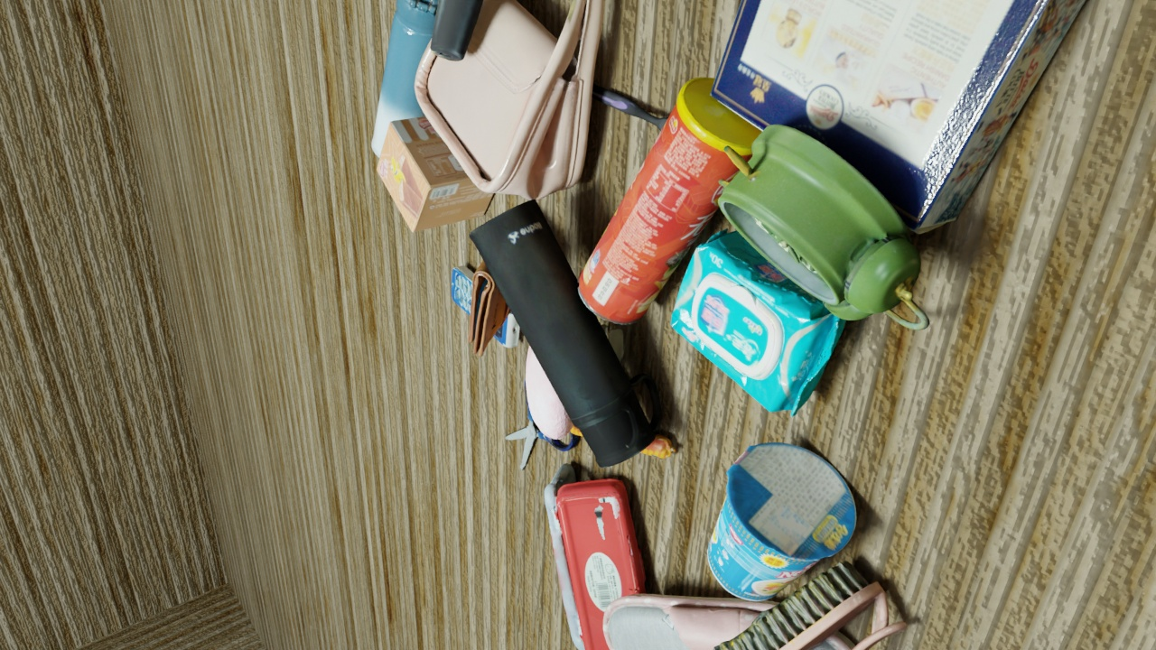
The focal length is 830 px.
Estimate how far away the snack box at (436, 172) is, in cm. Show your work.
Edges: (391, 122), (474, 217)
Actual size across the view ≈ 13.8 cm
Size in the image = √((474 - 391)² + (217 - 122)²) = 126 px
Distance = focal length · actual size / size in the image = 830 · 13.8 / 126 = 90.9 cm
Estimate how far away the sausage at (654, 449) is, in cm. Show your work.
Edges: (571, 427), (676, 452)
Actual size across the view ≈ 10.8 cm
Size in the image = √((676 - 571)² + (452 - 427)²) = 108 px
Distance = focal length · actual size / size in the image = 830 · 10.8 / 108 = 83.0 cm
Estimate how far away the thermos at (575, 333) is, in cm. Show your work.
Edges: (499, 215), (634, 455)
Actual size across the view ≈ 25.2 cm
Size in the image = √((634 - 499)² + (455 - 215)²) = 275 px
Distance = focal length · actual size / size in the image = 830 · 25.2 / 275 = 76.1 cm
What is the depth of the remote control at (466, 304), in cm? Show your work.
Edges: (467, 264), (503, 346)
Actual size across the view ≈ 10.5 cm
Size in the image = √((503 - 467)² + (346 - 264)²) = 90 px
Distance = focal length · actual size / size in the image = 830 · 10.5 / 90 = 96.8 cm
